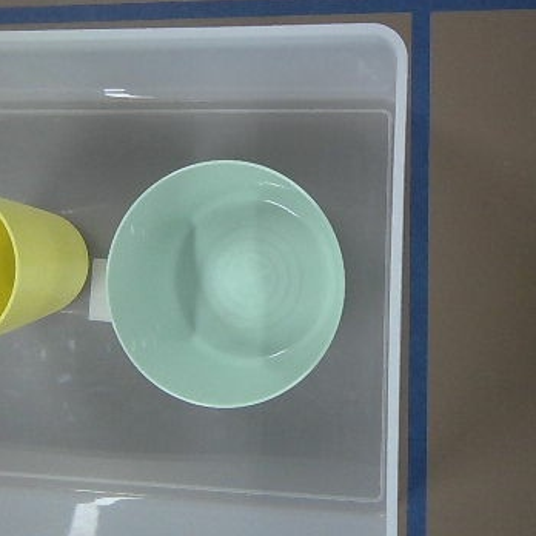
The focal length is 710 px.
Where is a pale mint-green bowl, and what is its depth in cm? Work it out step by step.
Pixel: (225, 264)
Endpoints: (225, 160), (225, 407)
Span in the image = 407 - 160 = 247 px
True span ~ 12.2 cm
Depth = focal length * true span / span in the image = 710 * 12.2 / 247 = 35.1 cm
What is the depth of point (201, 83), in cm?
39.2
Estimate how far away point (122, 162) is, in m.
0.398
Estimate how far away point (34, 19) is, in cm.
40.7
